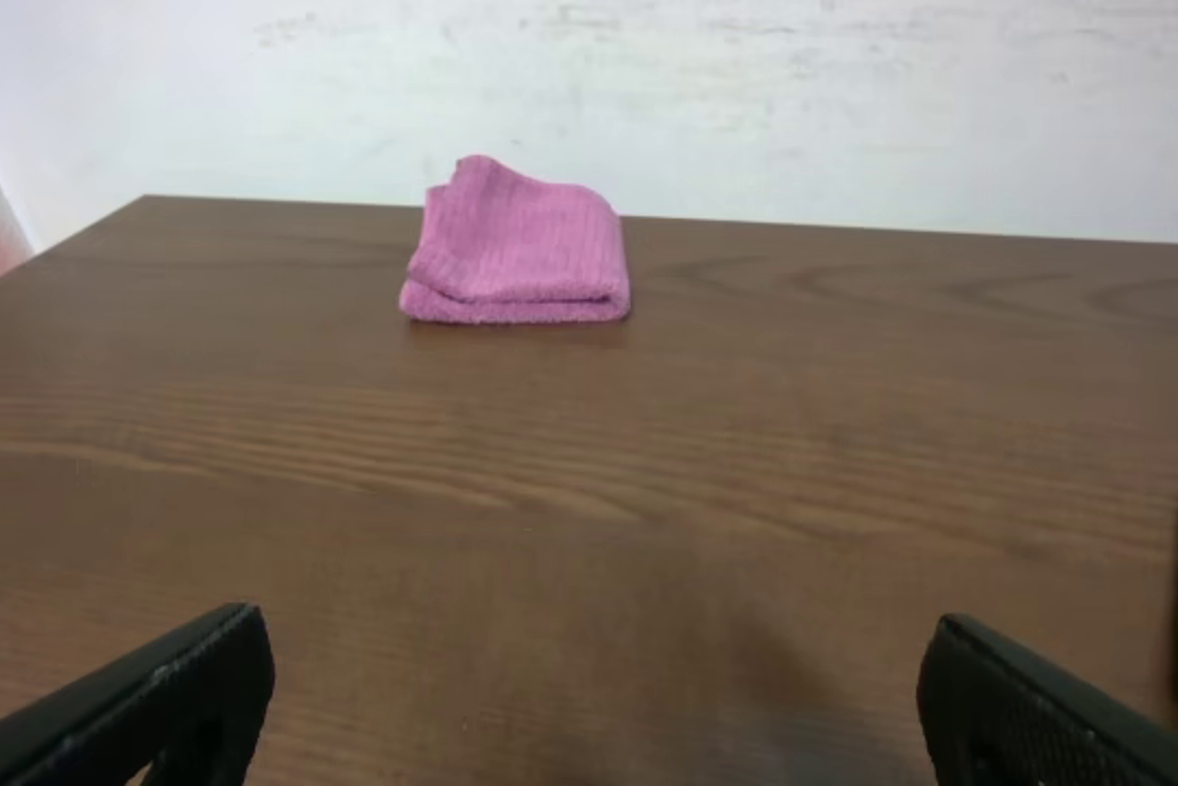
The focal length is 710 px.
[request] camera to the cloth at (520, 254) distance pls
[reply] About 19.1 in.
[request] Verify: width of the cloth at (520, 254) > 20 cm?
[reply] No.
